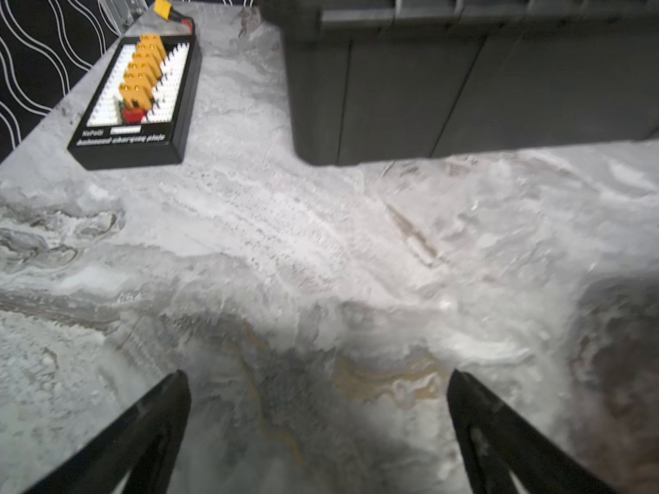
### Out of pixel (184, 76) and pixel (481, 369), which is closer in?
pixel (481, 369)

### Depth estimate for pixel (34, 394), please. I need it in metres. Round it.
0.12

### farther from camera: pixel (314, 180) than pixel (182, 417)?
yes

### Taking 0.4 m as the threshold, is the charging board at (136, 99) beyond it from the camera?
no

